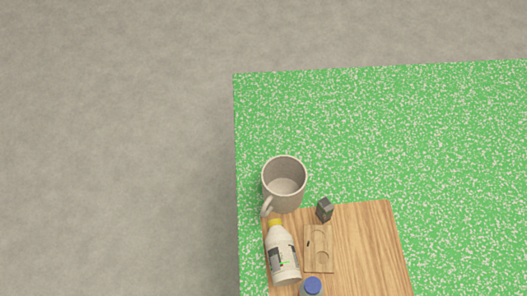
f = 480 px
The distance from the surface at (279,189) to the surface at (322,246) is 15 centimetres.
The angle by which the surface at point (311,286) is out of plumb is 89 degrees.
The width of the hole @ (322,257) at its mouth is 3 centimetres.
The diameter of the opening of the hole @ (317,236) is 3 centimetres.
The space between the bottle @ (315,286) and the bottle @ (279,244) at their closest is 1 centimetre.
